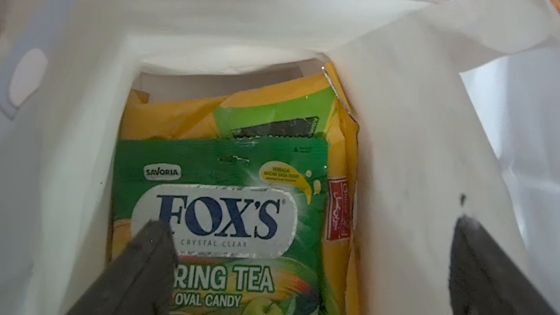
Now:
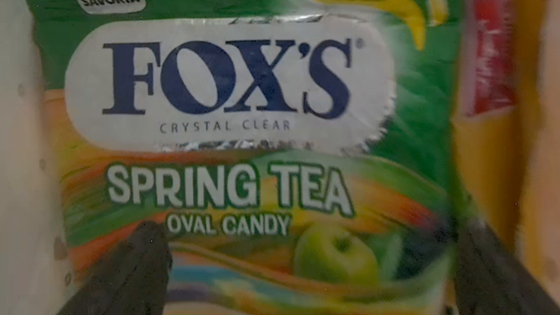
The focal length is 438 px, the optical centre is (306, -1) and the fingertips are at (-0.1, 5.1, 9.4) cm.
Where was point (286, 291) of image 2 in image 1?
out of view
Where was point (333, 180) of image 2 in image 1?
[265, 273]
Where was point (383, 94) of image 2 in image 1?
[292, 225]
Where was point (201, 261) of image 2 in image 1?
out of view
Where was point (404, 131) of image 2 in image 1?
[300, 243]
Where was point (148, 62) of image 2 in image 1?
[180, 206]
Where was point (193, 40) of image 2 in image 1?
[203, 196]
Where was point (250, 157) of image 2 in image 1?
[224, 262]
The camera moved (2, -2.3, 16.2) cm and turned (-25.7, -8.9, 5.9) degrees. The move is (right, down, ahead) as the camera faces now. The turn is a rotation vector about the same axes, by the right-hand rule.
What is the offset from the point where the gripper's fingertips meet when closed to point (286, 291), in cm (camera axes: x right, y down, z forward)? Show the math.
In image 1: out of view, so can't triangulate
Estimated depth ≈ 11.7 cm
Right of the camera ≈ -0.5 cm
Down from the camera ≈ 7.3 cm
Offset = (right, down, depth) − fingertips = (-0.5, 7.3, 11.7) − (-0.1, 5.1, 9.4) = (-0.4, 2.2, 2.3) cm
If I closed now, would that point be between the fingertips? no
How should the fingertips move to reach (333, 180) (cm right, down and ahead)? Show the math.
In image 1: (265, 273)
Lens distortion: small, but non-square pixels can throw off triangulation
Estimated depth ≈ 11.6 cm
Right of the camera ≈ 0.7 cm
Down from the camera ≈ 4.5 cm
Offset = (right, down, depth) − fingertips = (0.7, 4.5, 11.6) − (-0.1, 5.1, 9.4) = (0.8, -0.6, 2.2) cm
If I closed now, would that point be between the fingertips? no
